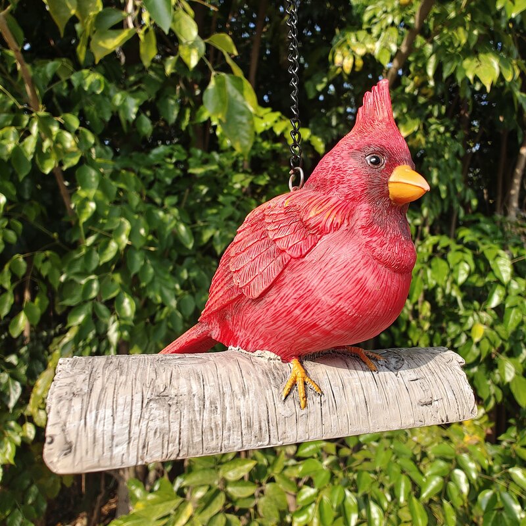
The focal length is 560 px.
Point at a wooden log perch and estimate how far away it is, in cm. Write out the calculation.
Position in the image: (238, 403)
Edge pixels: (47, 423), (468, 386)
Size in the image = √((468 − 47)² + (423 − 386)²) = 423 px
Physical size ≈ 26.5 cm
Depth = focal length × physical size / size in the image = 560 × 26.5 / 423 = 35.1 cm
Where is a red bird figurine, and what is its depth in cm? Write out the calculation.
Position in the image: (322, 254)
Edge pixels: (251, 348), (404, 141)
Size in the image = √((404 − 251)² + (348 − 141)²) = 257 px
Physical size ≈ 16.2 cm
Depth = focal length × physical size / size in the image = 560 × 16.2 / 257 = 35.3 cm
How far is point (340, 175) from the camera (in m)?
0.353
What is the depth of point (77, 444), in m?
0.307
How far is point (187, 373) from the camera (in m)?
0.353
